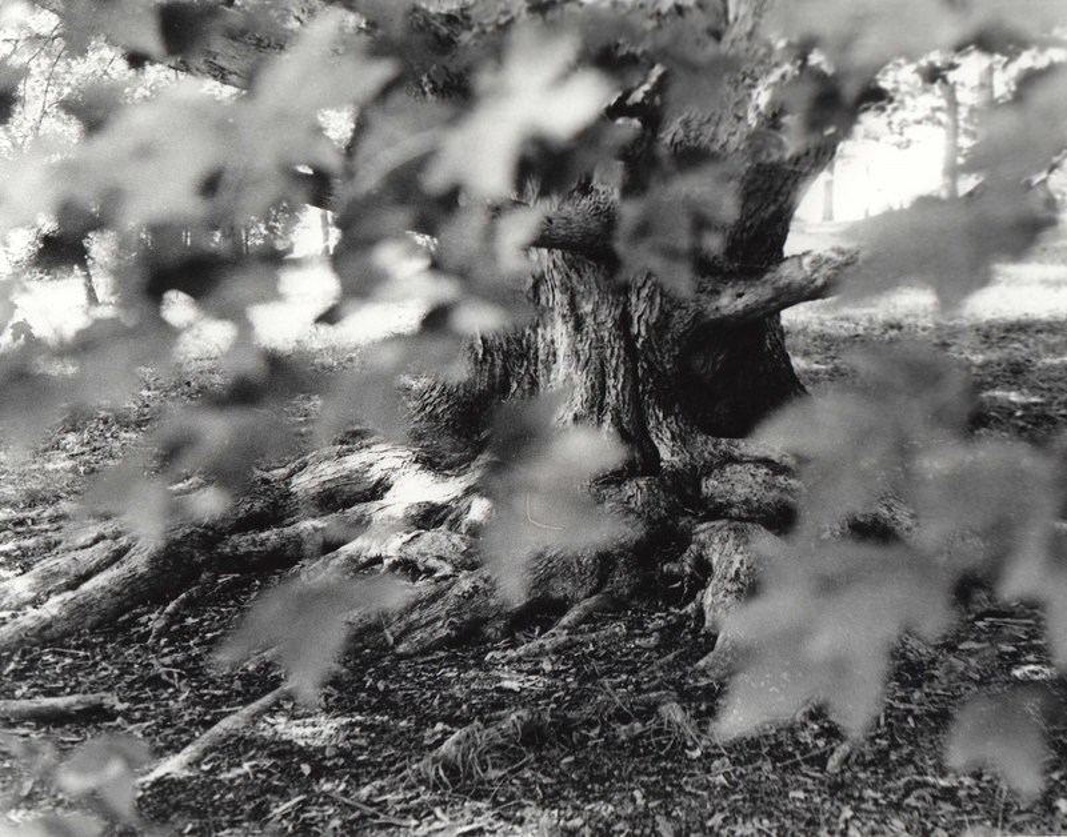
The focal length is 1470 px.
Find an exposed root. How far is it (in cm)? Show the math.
Location: (211, 739)
Opposite edges: (140, 785), (287, 687)
Size in pixels = √((287 - 140)² + (785 - 687)²) = 177 px
Real size ≈ 47.0 cm
Distance from the camera = focal length · real size / size in pixels = 1470 · 47.0 / 177 = 390.3 cm
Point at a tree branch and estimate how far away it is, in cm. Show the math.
Location: (776, 287)
Opposite edges: (700, 312), (858, 259)
Size in pixels = √((858 - 700)² + (312 - 259)²) = 167 px
Real size ≈ 44.7 cm
Distance from the camera = focal length · real size / size in pixels = 1470 · 44.7 / 167 = 393.5 cm
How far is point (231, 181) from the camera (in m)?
1.896
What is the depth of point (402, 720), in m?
4.022
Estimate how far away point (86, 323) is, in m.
2.022
